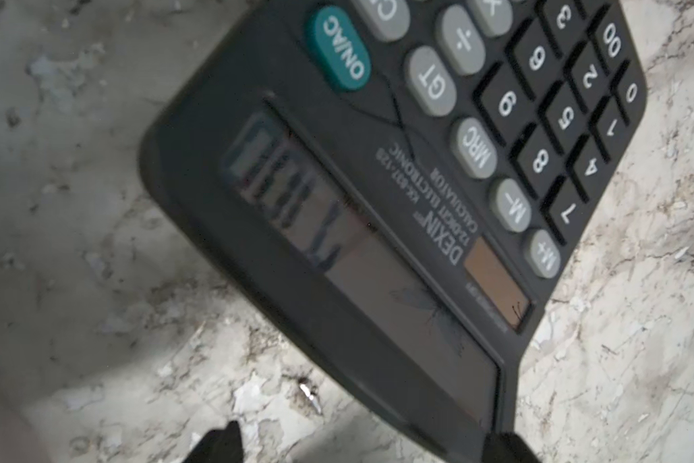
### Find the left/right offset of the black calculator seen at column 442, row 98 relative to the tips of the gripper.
Around 0.7 in to the right.

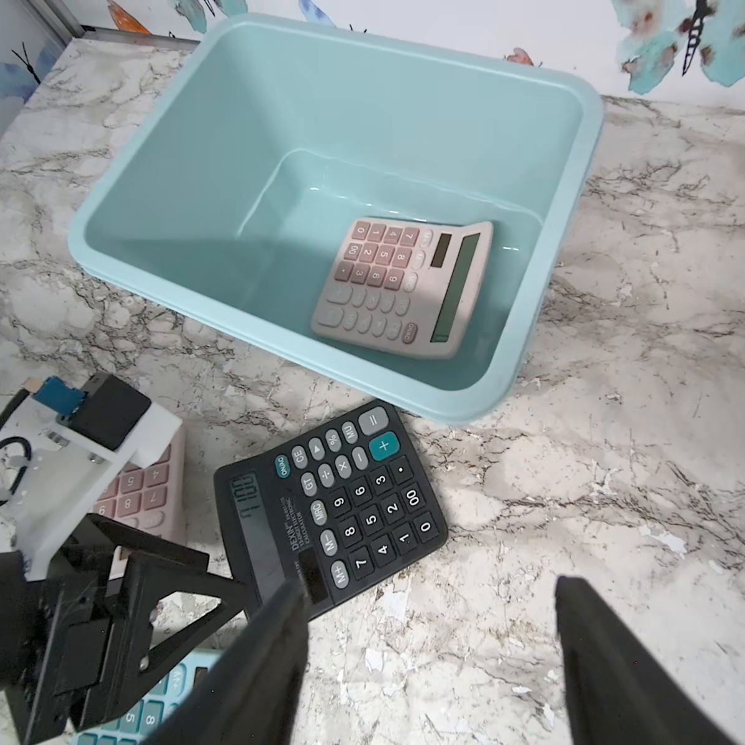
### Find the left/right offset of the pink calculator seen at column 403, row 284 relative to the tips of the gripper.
Around 0.7 in to the left.

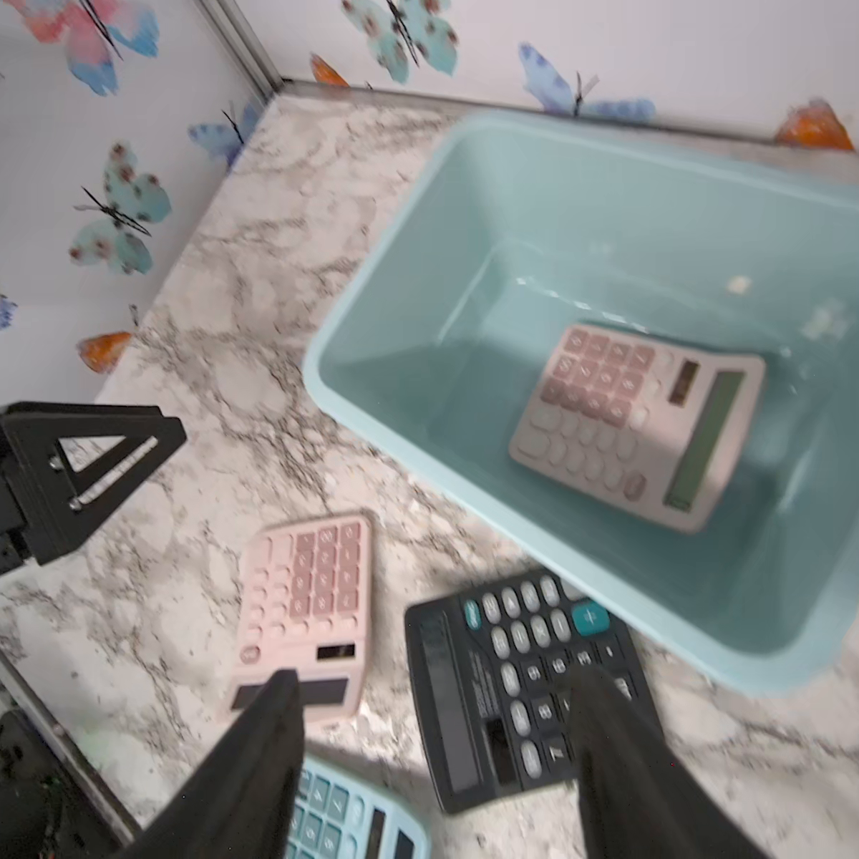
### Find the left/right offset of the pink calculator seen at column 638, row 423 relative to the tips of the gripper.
Around 5.9 in to the right.

